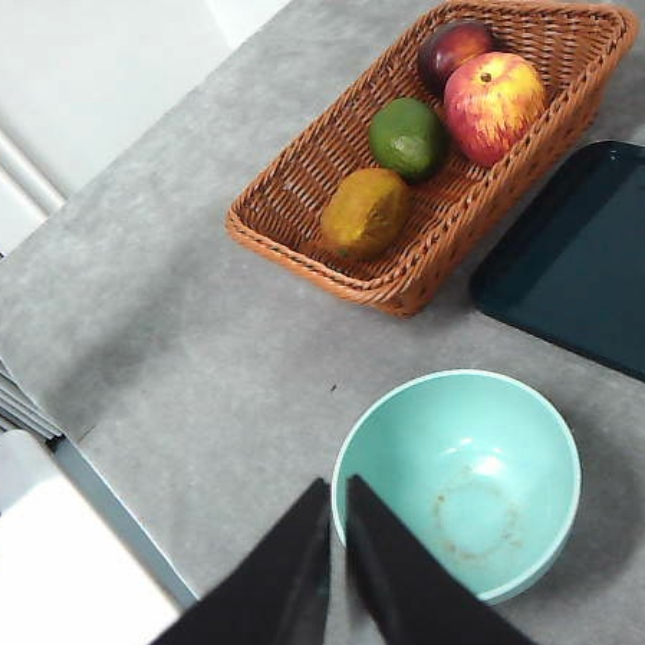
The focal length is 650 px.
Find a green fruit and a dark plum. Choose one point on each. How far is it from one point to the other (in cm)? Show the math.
Green fruit: at (408, 140), depth ≈ 47.7 cm
Dark plum: at (453, 49), depth ≈ 50.5 cm
Gap across the image ≈ 8.7 cm
Depth gap = 50.5 - 47.7 = 2.8 cm
Distance = sqrt(gap across the image^2 + depth gap^2) = sqrt(8.7^2 + 2.8^2) = 9.1 cm
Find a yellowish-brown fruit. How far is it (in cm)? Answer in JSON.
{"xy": [365, 211], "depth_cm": 45.3}
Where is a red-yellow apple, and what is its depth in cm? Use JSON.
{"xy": [494, 105], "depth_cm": 43.7}
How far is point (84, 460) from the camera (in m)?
0.513
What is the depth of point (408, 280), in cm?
38.8
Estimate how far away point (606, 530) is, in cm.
32.1
